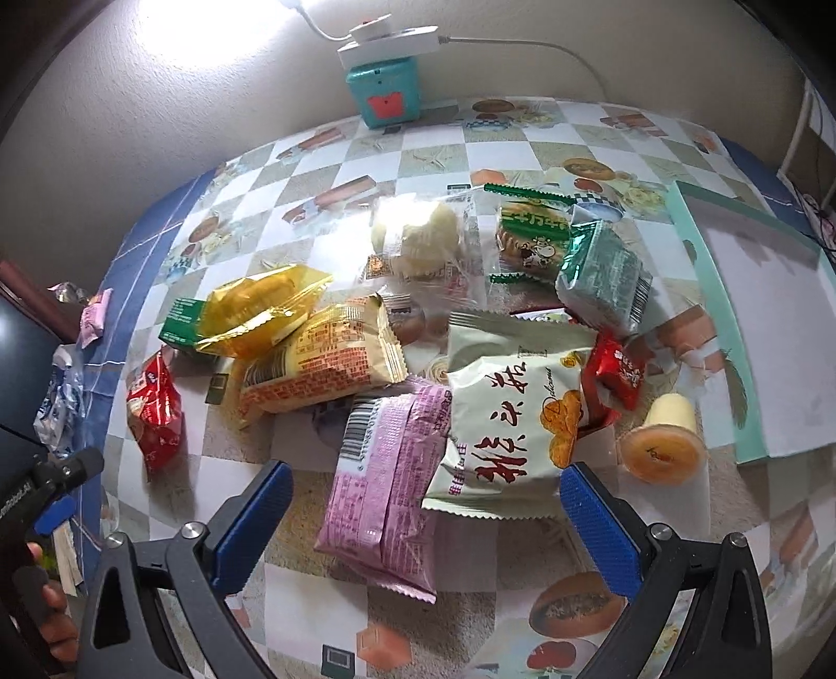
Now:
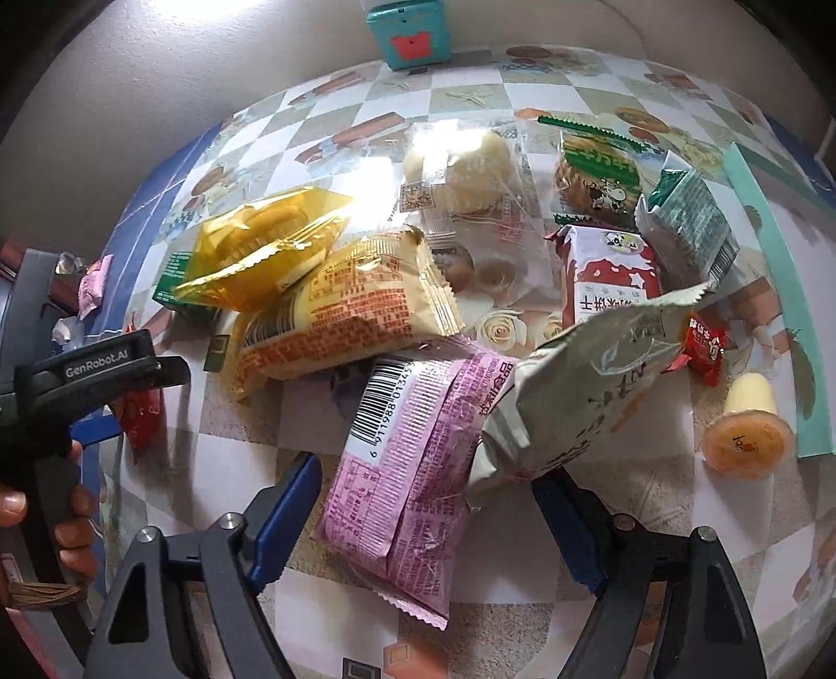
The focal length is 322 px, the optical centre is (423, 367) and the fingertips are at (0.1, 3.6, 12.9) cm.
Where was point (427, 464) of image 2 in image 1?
[401, 468]
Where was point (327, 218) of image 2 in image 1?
[310, 289]
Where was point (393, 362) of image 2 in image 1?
[366, 399]
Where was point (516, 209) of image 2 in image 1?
[456, 274]
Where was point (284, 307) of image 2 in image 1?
[277, 358]
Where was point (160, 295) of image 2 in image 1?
[166, 335]
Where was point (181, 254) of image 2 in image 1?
[184, 300]
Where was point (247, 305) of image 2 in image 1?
[247, 353]
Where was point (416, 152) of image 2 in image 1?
[380, 223]
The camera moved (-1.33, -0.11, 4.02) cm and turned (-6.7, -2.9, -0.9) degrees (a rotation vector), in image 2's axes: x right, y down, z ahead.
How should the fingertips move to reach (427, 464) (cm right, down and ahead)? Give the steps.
In image 1: (401, 468)
Lens distortion: too large to triangulate
Depth ≈ 9.5 cm
Right of the camera = (x - centre x) · depth / focal length = (427 - 423) · 9.5 / 322 = 0.1 cm
Down from the camera = (y - centre y) · depth / focal length = (464 - 367) · 9.5 / 322 = 2.9 cm
From the fingertips = (right, down, depth) - fingertips = (0.1, 2.9, 9.5) - (0.1, 3.6, 12.9) = (0.0, -0.7, -3.4) cm
Between the fingers? maybe
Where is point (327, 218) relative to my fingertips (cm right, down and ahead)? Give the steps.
In image 1: (310, 289)
Lens distortion: too large to triangulate
Depth ≈ 11.6 cm
Right of the camera ≈ -3.9 cm
Down from the camera ≈ -6.1 cm
From the fingertips = (right, down, depth) - fingertips = (-3.9, -6.1, 11.6) - (0.1, 3.6, 12.9) = (-4.0, -9.7, -1.3) cm
Between the fingers? no
